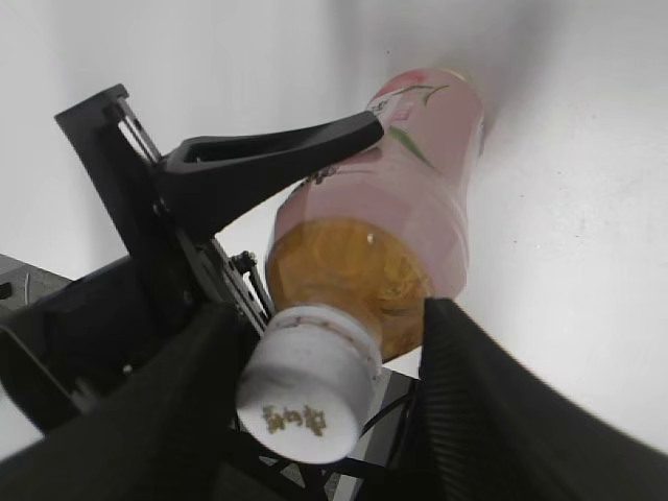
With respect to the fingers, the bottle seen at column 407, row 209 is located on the right.
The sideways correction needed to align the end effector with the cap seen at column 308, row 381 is 0.2 inches to the left.
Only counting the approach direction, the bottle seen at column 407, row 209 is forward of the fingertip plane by 1.4 inches.
